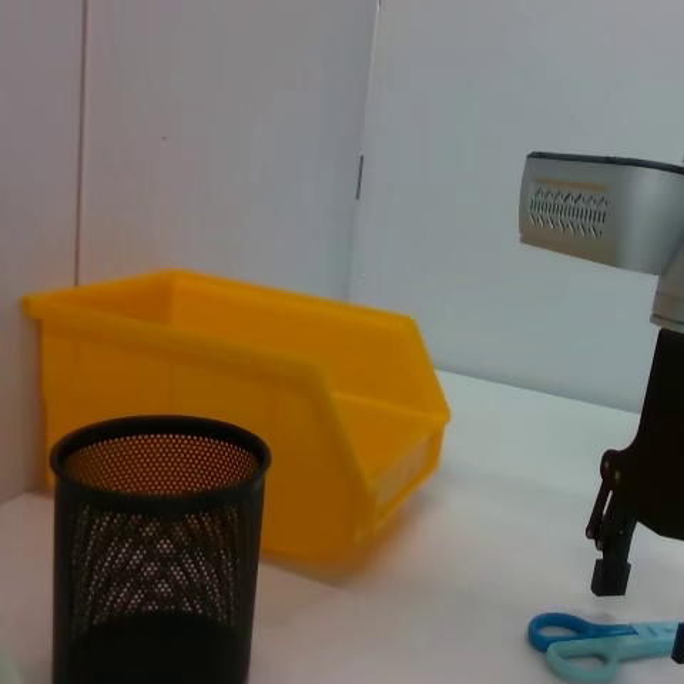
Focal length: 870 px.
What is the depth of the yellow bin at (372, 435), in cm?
51.6
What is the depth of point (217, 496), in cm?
32.1
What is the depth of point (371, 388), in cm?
57.4
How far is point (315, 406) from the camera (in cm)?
44.4
